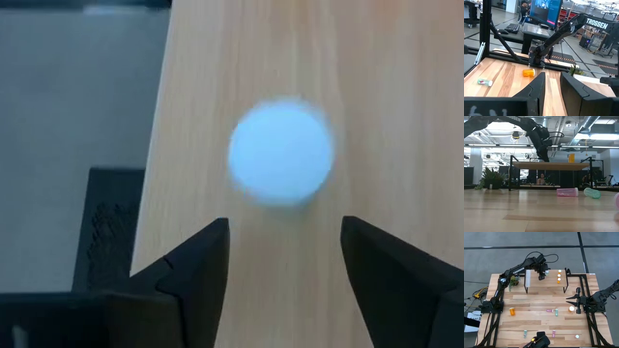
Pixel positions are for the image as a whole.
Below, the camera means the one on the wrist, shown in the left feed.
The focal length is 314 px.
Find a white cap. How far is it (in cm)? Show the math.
Pixel: (280, 165)
Edges: (228, 152), (333, 152)
Apparent span = 333 - 228 = 105 px
Real span ~ 2.5 cm
Distance from the camera = focal length * real span / apparent span = 314 * 2.5 / 105 = 7.5 cm
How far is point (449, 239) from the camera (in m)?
0.121
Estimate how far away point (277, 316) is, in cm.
12.3
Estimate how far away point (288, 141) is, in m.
0.074
